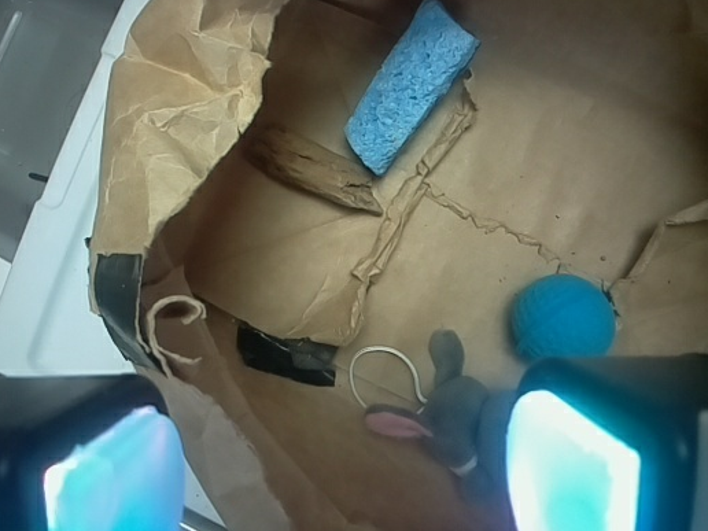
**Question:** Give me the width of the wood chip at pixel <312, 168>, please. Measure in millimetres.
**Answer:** Something like 21 mm.

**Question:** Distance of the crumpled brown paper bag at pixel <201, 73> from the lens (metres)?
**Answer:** The crumpled brown paper bag at pixel <201, 73> sits about 0.115 m away.

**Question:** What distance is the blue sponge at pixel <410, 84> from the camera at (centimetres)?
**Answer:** It's roughly 18.1 cm from the lens.

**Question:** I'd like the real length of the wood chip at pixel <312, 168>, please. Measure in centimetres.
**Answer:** It comes to about 6.8 cm.

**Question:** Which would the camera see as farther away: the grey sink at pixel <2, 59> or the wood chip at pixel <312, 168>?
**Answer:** It's the grey sink.

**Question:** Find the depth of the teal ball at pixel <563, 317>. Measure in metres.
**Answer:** Somewhere near 0.183 m.

